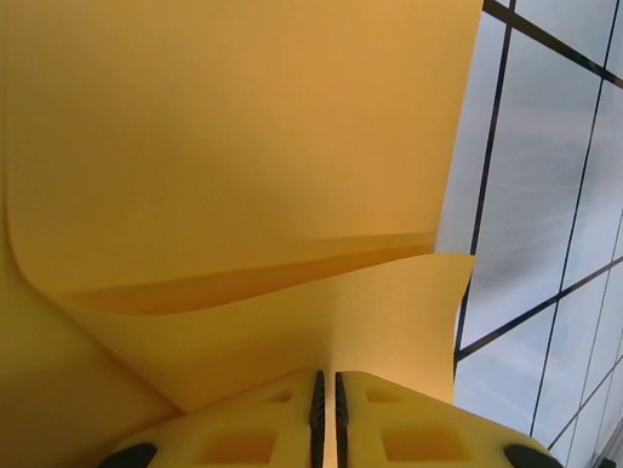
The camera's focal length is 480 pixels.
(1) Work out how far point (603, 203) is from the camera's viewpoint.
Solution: approximately 242 mm
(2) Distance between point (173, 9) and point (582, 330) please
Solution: approximately 284 mm
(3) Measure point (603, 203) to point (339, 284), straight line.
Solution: approximately 209 mm
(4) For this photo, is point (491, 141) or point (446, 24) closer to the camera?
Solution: point (446, 24)
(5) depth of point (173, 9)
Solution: approximately 61 mm
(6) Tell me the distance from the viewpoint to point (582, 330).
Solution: approximately 270 mm
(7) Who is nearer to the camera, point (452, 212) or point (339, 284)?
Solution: point (339, 284)
